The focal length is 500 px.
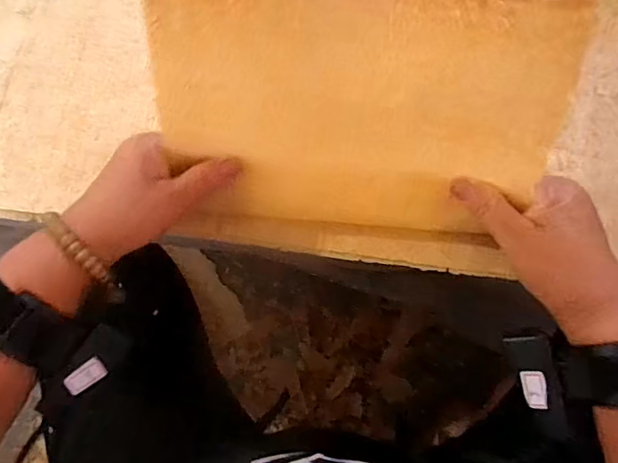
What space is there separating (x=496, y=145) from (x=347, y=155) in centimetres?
10.3

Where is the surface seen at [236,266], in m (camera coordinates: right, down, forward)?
(-0.132, 0.062, 0.910)

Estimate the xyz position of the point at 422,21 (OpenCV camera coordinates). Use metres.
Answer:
(0.068, -0.125, 0.296)

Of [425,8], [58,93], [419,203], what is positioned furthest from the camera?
[58,93]

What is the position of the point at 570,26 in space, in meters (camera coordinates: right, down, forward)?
(0.146, -0.115, 0.281)

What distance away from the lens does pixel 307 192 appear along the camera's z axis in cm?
39.5

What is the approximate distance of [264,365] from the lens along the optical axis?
0.860 metres

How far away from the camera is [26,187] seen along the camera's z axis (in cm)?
42.3

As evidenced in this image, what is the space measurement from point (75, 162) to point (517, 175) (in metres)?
0.358

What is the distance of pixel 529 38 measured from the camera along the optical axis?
287mm

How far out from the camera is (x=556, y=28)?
0.282m

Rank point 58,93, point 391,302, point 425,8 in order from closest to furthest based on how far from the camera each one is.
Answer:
point 425,8, point 58,93, point 391,302

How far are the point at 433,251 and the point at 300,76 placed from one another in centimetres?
18.0

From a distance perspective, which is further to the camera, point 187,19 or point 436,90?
point 436,90

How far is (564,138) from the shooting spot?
43.4 centimetres

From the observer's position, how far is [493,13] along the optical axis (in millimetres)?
285

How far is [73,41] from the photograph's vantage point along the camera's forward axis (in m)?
0.463

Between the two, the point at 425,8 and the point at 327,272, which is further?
the point at 327,272

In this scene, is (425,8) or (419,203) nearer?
(425,8)

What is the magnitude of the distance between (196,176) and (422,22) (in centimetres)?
18.0

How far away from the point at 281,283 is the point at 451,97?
626mm

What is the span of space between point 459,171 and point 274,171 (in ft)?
0.443

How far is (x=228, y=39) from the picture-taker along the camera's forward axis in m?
0.308
